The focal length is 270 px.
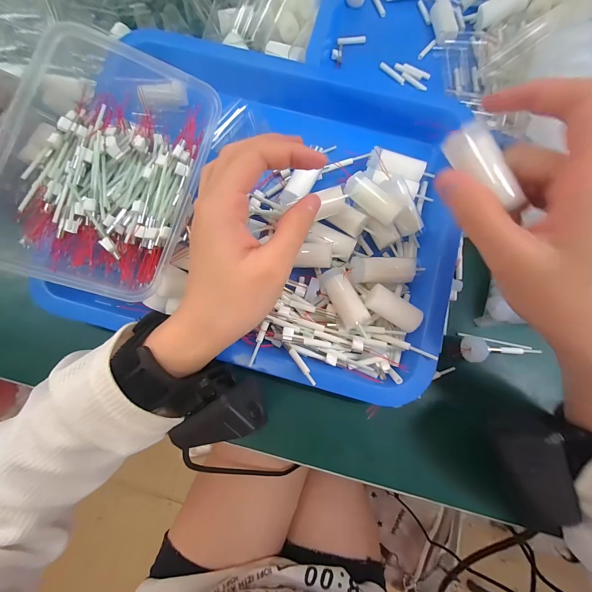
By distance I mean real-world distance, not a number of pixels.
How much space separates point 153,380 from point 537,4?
1.593 feet

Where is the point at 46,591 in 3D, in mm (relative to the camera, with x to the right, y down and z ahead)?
(-642, 762, 700)

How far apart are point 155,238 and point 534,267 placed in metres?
0.228

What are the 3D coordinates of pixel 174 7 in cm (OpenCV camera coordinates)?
(-15.2, -36.2, 34.1)

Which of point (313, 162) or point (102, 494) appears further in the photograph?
point (102, 494)

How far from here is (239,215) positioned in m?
0.144

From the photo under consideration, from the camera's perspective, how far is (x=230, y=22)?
0.290m

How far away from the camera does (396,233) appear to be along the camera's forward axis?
0.232m

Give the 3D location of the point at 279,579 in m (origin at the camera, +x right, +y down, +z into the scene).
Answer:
(-0.018, 0.307, 0.295)

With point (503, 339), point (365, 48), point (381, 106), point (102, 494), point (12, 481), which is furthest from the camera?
point (102, 494)

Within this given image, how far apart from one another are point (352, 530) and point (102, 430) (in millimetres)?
381

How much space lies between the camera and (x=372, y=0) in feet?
0.987

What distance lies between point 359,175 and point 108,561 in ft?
3.980

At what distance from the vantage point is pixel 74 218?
0.192 meters

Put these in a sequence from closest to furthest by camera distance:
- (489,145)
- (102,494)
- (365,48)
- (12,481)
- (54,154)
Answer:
(489,145)
(12,481)
(54,154)
(365,48)
(102,494)

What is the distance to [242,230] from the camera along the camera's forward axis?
0.146 m

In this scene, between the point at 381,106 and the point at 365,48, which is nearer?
the point at 381,106

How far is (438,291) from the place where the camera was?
0.682 ft

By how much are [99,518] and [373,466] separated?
40.66 inches

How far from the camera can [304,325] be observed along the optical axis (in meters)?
0.217

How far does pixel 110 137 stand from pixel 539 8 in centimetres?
42.8

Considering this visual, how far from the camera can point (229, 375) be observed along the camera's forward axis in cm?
18.6

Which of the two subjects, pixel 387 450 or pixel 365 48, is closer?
pixel 387 450
